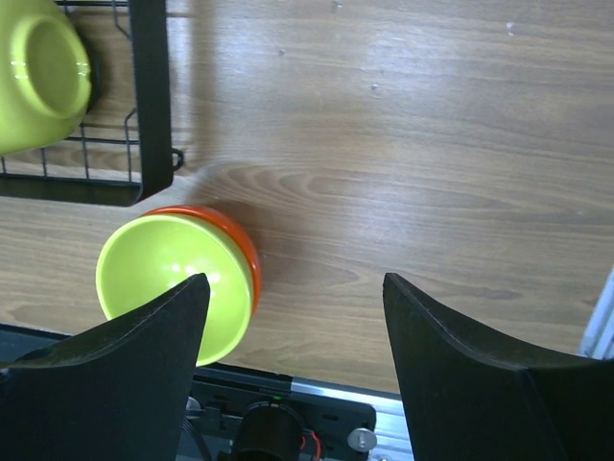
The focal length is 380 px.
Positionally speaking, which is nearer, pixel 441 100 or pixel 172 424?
pixel 172 424

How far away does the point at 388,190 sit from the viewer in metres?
0.29

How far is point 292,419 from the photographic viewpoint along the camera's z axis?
0.36 meters

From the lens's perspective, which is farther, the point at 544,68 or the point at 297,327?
the point at 297,327

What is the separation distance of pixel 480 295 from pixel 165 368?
0.918 ft

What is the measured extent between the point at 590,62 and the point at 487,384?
281mm

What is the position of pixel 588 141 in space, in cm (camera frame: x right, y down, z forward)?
(19.9, -6.5, 26.5)

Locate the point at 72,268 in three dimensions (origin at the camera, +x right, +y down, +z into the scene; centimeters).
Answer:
(-22.5, 3.4, 35.4)

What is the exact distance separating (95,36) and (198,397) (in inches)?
13.24

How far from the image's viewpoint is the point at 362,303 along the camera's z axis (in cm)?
33.0

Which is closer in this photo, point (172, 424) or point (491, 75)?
point (172, 424)

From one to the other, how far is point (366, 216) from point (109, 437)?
249 mm

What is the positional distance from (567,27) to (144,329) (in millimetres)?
303

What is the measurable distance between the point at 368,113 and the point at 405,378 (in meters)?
0.21

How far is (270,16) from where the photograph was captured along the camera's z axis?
0.859ft

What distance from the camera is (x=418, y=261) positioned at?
31.1cm

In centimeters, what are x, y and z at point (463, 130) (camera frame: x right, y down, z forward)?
(11.2, -7.4, 27.2)

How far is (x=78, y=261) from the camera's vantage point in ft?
1.15

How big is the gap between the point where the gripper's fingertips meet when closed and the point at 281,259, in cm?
17.7

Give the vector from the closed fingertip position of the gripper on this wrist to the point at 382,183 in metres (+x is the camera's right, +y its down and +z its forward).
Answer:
(0.063, -0.057, 0.144)

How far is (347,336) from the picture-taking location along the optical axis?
1.128 ft

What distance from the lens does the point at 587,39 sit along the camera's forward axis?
0.24 metres

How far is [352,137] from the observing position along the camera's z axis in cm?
28.3

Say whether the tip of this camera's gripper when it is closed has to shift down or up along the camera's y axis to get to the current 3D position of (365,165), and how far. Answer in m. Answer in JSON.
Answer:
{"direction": "up", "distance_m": 0.071}

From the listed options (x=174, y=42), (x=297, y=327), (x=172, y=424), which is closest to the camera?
(x=172, y=424)

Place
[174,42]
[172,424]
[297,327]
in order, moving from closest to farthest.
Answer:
[172,424] < [174,42] < [297,327]

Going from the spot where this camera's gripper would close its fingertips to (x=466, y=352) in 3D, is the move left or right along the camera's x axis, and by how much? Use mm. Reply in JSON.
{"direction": "right", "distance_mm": 36}
